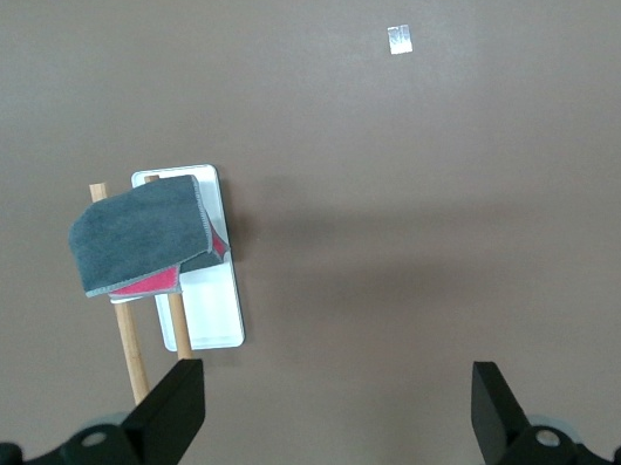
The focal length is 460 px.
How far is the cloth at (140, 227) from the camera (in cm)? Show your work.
Real size: about 10.6 cm
Edge pixels: (127, 193), (164, 290)
Apparent size = sqrt((164 - 127)^2 + (290 - 193)^2) = 104 px
Depth = focal length * real size / apparent size = 460 * 10.6 / 104 = 46.9 cm
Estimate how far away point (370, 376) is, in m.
0.604
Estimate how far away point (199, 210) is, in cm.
46.6
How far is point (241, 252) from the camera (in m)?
0.581
